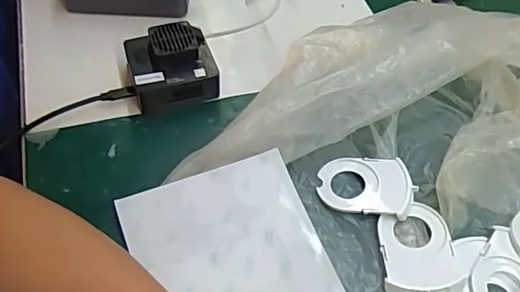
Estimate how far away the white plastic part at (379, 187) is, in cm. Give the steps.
Edge pixels: (317, 175), (418, 190)
Physical span ≈ 8.6 cm
Span in pixels = √((418 - 317)² + (190 - 175)²) = 102 px
Focal length ≈ 510 px
Distance from the camera = focal length · physical span / span in pixels = 510 · 8.6 / 102 = 43.0 cm
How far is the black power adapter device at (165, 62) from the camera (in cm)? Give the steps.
Edge pixels: (130, 78), (213, 56)
Physical span ≈ 8.1 cm
Span in pixels = √((213 - 130)² + (78 - 56)²) = 86 px
Distance from the camera = focal length · physical span / span in pixels = 510 · 8.1 / 86 = 48.0 cm
